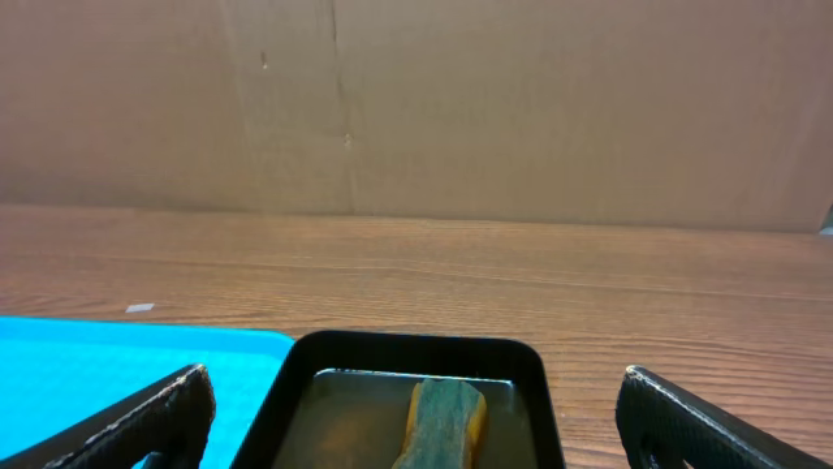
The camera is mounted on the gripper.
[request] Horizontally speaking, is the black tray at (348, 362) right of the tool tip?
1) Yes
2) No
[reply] 2
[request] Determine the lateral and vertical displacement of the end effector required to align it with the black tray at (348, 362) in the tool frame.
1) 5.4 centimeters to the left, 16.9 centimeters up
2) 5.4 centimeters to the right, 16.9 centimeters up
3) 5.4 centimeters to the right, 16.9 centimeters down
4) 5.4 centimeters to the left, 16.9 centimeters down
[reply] 4
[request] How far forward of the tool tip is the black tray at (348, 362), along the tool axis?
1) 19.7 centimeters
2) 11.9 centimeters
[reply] 1
